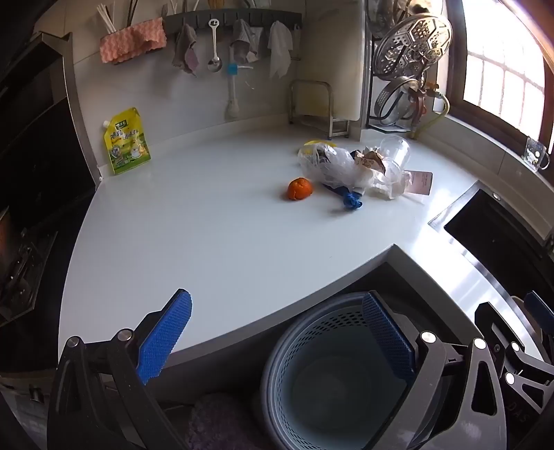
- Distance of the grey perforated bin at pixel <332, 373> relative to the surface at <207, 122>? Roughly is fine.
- About 765 mm
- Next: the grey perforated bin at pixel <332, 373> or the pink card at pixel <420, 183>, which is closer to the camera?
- The pink card
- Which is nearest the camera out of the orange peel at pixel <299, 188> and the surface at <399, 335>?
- The surface at <399, 335>
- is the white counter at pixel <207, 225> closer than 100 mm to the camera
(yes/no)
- No
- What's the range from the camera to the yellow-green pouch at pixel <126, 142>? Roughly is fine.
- About 458 mm
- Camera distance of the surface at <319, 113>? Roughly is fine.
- About 543 mm
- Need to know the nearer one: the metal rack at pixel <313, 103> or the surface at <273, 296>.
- The surface at <273, 296>
